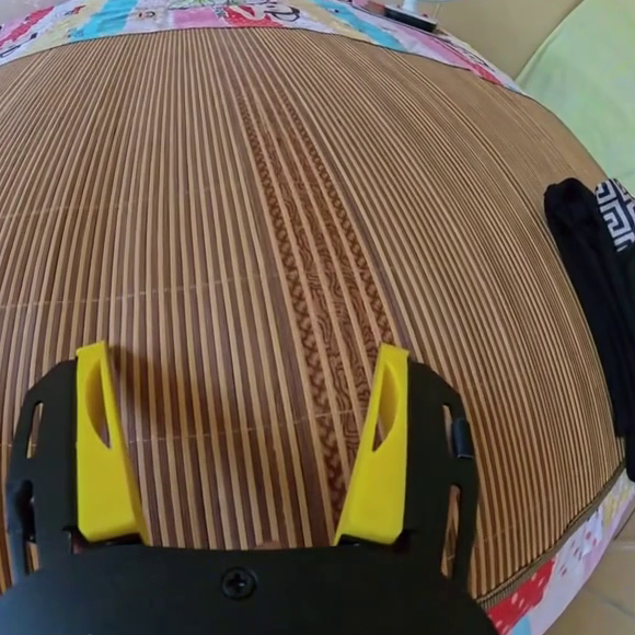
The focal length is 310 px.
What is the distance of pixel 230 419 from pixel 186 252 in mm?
98

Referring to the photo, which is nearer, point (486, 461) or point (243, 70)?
point (486, 461)

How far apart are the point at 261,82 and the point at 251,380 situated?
335 mm

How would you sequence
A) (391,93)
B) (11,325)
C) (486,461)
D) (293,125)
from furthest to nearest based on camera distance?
(391,93) → (293,125) → (486,461) → (11,325)

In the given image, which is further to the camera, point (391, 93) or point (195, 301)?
point (391, 93)

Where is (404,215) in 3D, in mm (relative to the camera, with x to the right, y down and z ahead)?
(69, -78, 231)

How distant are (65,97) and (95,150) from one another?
0.161 meters

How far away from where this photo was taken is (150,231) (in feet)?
0.537

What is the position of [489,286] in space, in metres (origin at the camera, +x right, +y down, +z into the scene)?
(0.136, -0.026, 0.228)

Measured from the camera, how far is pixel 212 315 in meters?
0.150

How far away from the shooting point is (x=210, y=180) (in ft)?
0.643

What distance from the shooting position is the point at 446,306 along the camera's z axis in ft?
0.660

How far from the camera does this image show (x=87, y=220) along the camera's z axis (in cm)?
15.5

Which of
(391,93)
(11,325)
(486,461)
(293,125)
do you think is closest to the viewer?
(11,325)

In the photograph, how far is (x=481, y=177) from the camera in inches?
12.39

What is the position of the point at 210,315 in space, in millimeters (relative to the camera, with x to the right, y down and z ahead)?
(-54, -1, 150)

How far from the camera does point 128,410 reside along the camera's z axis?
0.116 m

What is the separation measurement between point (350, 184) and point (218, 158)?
103 mm

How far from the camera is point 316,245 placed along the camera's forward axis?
0.191 meters

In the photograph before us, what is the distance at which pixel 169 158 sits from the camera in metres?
0.199

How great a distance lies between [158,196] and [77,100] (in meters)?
0.227

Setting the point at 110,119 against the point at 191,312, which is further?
the point at 110,119

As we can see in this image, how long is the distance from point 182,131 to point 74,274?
0.158 meters
